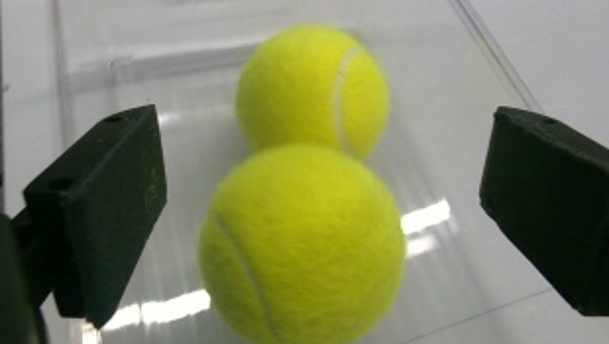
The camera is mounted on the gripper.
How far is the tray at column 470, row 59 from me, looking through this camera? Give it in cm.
24.6
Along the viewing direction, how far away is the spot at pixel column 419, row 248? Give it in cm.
20.0
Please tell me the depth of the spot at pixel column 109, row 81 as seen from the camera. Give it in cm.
22.2
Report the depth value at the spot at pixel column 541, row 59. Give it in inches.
11.1
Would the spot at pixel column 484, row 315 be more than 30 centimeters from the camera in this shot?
No.
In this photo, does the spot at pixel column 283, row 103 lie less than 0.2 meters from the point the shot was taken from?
Yes.
